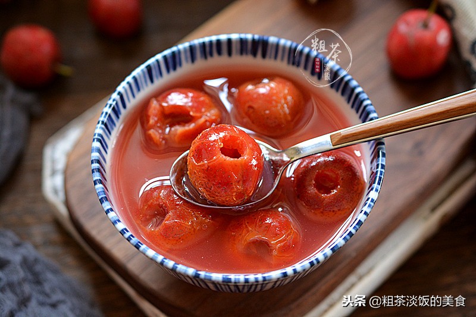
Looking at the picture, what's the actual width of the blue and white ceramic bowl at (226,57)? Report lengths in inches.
About 4.5 inches.
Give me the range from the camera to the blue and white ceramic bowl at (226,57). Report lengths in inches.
13.9 inches or so.
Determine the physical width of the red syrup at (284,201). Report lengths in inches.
Something like 3.9 inches.
